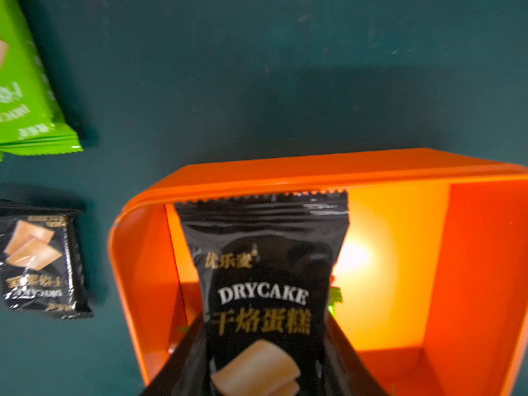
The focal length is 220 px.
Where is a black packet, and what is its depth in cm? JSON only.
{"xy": [29, 233], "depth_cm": 13.1}
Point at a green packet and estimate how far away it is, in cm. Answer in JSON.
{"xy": [5, 98], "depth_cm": 11.2}
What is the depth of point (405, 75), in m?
0.12
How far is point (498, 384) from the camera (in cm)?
11.3
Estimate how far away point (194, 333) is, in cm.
6.3
